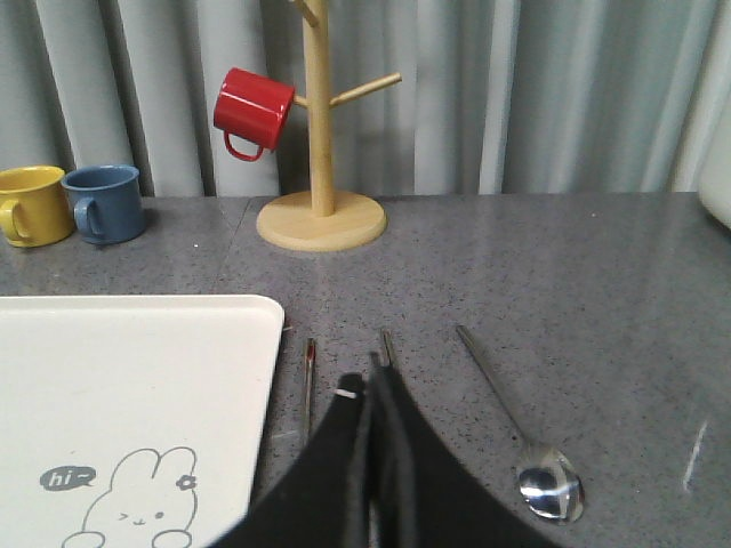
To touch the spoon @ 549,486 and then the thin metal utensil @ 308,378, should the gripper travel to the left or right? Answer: left
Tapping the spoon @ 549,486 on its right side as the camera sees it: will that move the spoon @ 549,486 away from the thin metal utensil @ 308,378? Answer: no
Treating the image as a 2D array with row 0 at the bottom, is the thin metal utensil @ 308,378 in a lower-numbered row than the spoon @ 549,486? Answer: no
